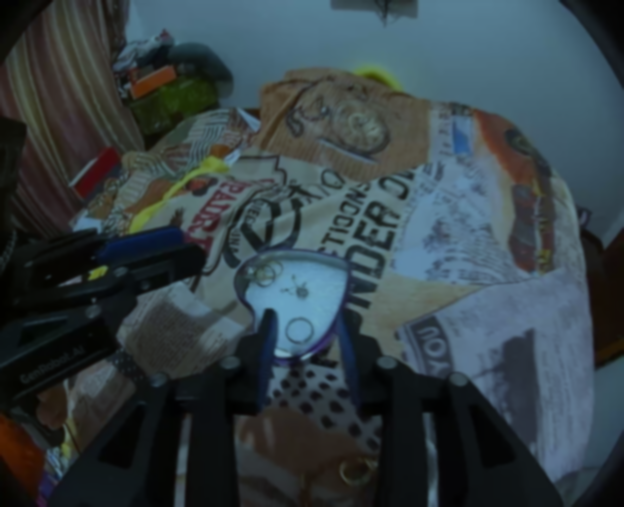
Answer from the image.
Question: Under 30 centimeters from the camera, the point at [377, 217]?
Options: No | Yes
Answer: Yes

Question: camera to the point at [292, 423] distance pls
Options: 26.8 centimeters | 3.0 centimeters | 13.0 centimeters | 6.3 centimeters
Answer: 13.0 centimeters

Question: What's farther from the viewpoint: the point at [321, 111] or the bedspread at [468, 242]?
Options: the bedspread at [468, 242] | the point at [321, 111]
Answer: the point at [321, 111]

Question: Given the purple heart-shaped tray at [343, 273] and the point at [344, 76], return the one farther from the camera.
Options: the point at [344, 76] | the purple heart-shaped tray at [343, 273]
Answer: the point at [344, 76]

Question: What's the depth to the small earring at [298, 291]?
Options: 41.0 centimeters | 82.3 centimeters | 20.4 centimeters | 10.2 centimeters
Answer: 20.4 centimeters

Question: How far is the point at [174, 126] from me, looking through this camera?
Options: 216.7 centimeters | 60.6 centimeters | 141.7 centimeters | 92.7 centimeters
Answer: 92.7 centimeters

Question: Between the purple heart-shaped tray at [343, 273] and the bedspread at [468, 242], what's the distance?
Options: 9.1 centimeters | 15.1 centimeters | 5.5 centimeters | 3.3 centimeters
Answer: 15.1 centimeters

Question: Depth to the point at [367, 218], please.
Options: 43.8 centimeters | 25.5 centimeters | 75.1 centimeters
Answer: 25.5 centimeters

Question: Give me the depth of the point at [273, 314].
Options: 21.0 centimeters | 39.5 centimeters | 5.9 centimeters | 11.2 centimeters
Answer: 11.2 centimeters

